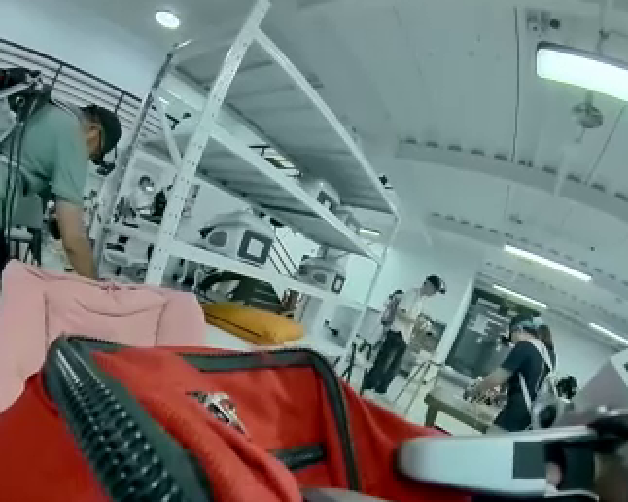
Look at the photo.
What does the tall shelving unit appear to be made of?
Painted metal
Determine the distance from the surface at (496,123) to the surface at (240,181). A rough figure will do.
2.3 metres
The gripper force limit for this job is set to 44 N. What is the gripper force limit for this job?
The gripper force limit is 44 N.
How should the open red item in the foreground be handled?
Grasp it gently by the fabric, keeping the gripper clear of the zipper teeth.
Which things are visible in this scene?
The view includes an open red zippered item, a pink item, a yellow-orange item, metal shelving, several people and ceiling lights.
